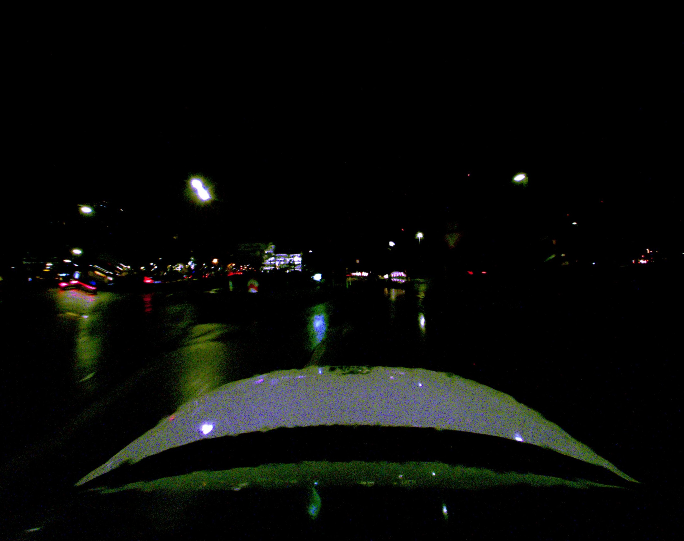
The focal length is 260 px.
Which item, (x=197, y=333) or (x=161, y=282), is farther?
(x=161, y=282)

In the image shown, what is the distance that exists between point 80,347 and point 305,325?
4.79 m

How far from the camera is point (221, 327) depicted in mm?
7186

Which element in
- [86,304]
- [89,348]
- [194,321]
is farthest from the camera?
[86,304]

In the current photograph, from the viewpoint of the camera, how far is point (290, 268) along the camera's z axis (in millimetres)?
33659

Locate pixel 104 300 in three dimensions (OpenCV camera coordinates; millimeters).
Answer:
(-32699, 4171, 34573)

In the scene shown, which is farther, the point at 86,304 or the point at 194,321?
the point at 86,304

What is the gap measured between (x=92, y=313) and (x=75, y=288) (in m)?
5.21

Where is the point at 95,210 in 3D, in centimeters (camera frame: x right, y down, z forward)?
(-3289, -762, 3356)

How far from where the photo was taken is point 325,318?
317 inches

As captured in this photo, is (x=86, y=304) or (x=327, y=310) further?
(x=86, y=304)

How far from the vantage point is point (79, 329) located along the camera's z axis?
717cm

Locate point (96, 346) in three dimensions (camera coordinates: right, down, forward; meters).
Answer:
(-5.30, 1.63, 5.41)

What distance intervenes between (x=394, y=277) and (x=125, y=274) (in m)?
37.4

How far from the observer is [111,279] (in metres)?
35.1

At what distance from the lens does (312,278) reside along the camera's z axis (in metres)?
33.4

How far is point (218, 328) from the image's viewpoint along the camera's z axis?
7.01 meters

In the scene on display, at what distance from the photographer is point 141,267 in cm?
3725

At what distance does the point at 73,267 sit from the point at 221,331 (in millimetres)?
40714

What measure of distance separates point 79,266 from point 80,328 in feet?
122

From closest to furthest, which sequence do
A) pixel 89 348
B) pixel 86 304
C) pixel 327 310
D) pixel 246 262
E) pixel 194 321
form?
pixel 89 348 < pixel 194 321 < pixel 327 310 < pixel 246 262 < pixel 86 304

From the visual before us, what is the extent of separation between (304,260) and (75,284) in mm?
26924

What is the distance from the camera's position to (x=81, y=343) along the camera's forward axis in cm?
577
